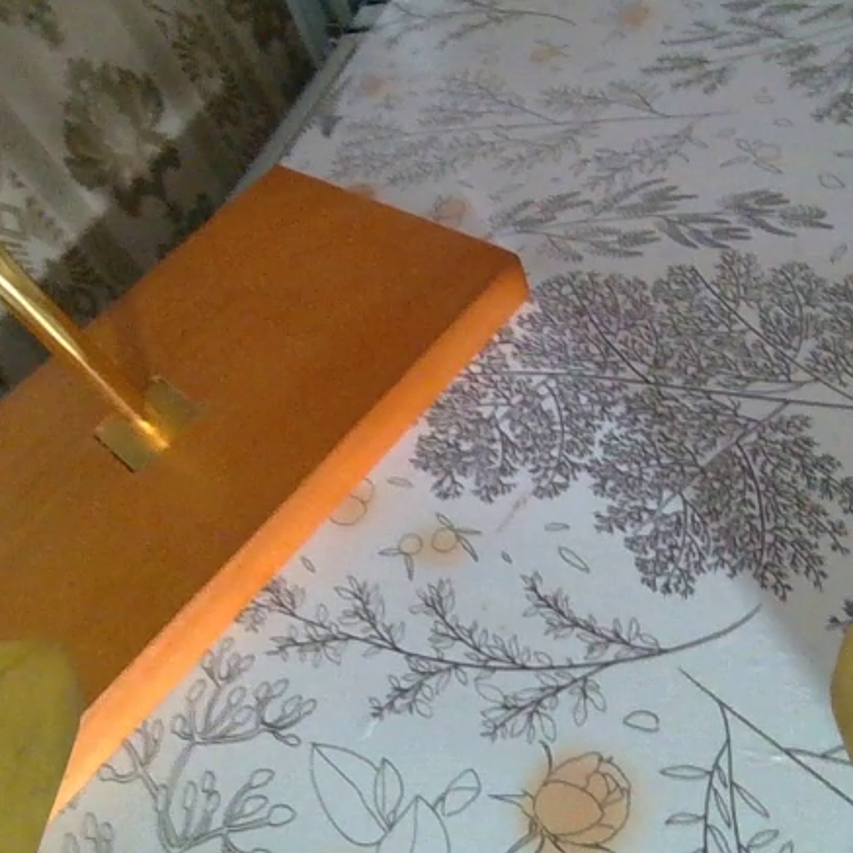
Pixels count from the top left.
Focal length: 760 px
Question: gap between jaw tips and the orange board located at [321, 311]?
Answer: 15.5 cm.

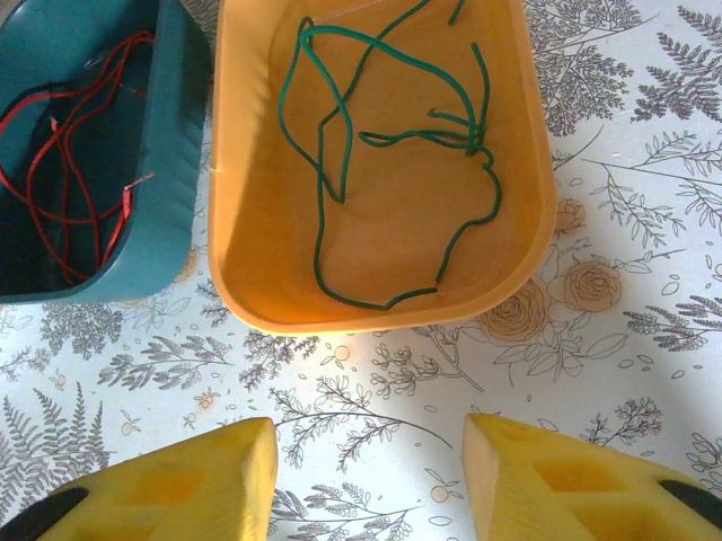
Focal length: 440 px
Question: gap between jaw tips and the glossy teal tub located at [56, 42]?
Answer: 42.2 cm.

